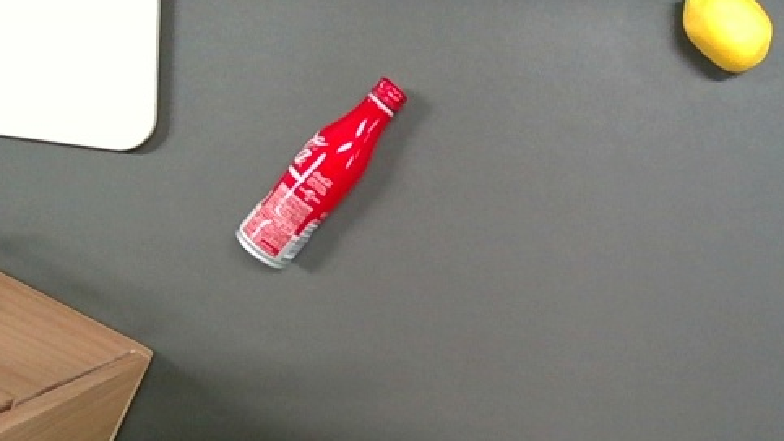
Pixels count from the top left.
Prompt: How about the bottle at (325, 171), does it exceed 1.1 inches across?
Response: yes

